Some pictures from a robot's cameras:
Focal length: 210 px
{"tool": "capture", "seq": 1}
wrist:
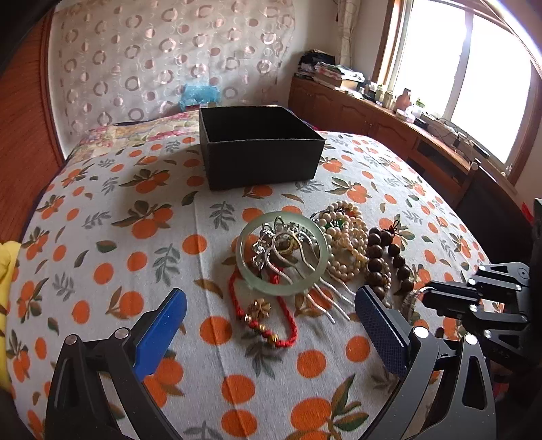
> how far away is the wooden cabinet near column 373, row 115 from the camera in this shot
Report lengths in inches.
Somewhere near 47.4 inches.
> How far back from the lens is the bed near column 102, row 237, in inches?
About 6.0 inches from the camera.
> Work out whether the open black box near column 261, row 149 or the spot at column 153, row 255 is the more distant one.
My answer is the open black box near column 261, row 149.
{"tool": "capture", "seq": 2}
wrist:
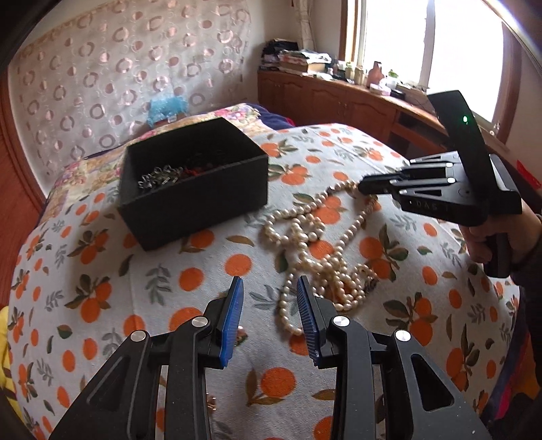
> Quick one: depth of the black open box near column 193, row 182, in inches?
Looks like 5.6 inches.
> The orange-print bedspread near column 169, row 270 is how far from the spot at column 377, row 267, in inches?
6.9 inches
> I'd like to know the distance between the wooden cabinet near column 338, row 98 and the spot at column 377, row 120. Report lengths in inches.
Best guess: 13.3 inches.
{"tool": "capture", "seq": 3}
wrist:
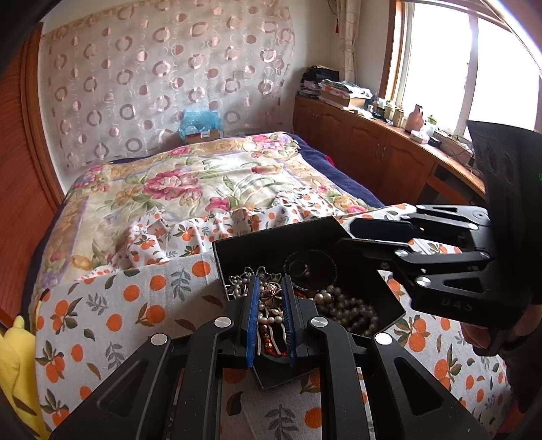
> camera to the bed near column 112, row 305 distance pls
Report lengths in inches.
The depth is 6.6 inches.
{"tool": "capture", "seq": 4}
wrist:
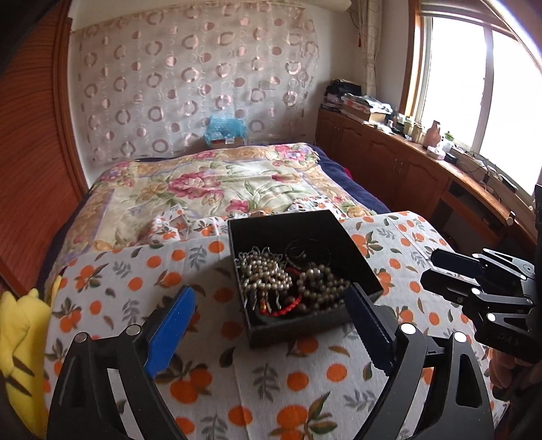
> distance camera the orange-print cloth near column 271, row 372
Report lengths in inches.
Looks like 6.3 inches.
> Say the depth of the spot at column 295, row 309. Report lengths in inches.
Approximately 7.6 inches.
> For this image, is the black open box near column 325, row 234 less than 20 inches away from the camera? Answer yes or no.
yes
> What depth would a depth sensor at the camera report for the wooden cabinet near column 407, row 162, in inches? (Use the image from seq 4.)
45.1 inches from the camera.
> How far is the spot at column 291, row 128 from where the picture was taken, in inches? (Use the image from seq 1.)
I'd estimate 10.6 inches.
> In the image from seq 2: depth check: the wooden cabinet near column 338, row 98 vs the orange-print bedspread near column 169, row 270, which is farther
the wooden cabinet
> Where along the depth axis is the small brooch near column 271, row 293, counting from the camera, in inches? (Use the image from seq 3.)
Depth: 7.3 inches.
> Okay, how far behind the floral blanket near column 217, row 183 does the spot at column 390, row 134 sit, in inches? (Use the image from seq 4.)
Something like 11.2 inches.
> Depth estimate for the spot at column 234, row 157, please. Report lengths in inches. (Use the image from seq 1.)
It's roughly 7.5 inches from the lens.
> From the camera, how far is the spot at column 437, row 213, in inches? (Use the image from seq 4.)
It's 41.0 inches away.
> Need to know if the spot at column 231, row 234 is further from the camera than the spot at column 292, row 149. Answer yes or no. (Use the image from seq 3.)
no
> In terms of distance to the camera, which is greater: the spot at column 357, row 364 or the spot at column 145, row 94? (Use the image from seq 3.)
The spot at column 145, row 94 lies farther out.
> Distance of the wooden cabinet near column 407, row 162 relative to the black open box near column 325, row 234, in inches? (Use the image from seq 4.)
Roughly 51.9 inches.
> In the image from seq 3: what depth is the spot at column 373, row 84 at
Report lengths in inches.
That's 54.9 inches.
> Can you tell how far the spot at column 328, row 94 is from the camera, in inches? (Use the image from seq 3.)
It's 57.9 inches away.
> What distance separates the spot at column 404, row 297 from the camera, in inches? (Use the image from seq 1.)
The camera is 6.1 inches from the spot at column 404, row 297.
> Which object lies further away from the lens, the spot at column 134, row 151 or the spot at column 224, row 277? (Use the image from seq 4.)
The spot at column 134, row 151 is the more distant one.
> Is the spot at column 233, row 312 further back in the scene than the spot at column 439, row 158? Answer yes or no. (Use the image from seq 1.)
no
